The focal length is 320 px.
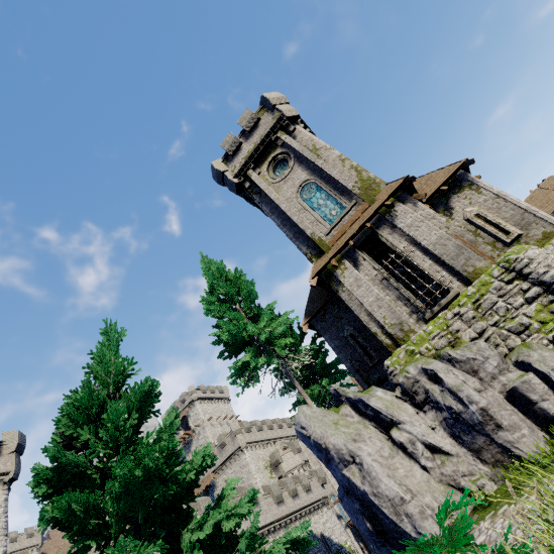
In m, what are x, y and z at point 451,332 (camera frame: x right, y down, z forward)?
(6.87, 2.19, 13.07)

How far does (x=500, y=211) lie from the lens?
1652 cm

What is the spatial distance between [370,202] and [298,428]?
11.8 m

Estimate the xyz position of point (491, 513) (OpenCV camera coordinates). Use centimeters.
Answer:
(513, 565, 793)

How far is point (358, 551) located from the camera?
4410 centimetres

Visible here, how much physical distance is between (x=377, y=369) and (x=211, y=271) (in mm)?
11601

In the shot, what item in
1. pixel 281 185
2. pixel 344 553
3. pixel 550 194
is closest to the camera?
pixel 281 185

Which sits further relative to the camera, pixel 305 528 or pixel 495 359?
pixel 495 359

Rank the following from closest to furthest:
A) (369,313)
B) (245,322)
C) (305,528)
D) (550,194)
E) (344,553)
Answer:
1. (305,528)
2. (369,313)
3. (245,322)
4. (550,194)
5. (344,553)

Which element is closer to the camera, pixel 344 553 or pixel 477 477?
pixel 477 477

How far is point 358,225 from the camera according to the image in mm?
17091

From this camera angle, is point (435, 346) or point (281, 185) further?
point (281, 185)

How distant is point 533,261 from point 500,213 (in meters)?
5.61

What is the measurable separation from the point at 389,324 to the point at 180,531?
11.3 metres

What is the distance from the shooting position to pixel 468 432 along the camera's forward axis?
32.0 ft

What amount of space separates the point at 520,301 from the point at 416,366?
435 cm

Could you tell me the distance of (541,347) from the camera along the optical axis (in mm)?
10524

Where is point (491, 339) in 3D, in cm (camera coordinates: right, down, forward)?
(784, 228, 1215)

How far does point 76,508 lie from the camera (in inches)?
218

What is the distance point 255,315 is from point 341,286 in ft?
18.0

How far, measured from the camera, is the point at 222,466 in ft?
166

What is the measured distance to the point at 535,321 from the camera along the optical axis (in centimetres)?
1141

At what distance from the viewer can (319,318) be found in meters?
20.8
